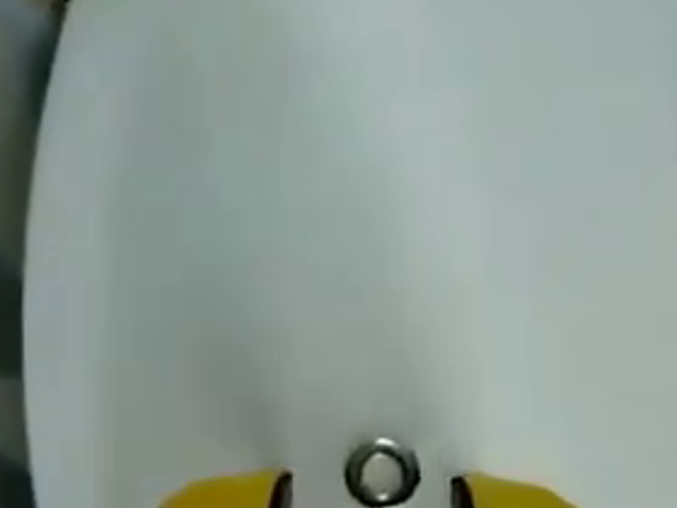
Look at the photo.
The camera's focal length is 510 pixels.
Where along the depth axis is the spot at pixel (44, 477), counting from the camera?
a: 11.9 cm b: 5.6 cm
a
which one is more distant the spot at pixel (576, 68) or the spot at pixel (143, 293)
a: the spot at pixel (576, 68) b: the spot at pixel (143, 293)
a
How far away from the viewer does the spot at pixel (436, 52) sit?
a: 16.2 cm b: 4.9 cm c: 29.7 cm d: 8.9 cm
a
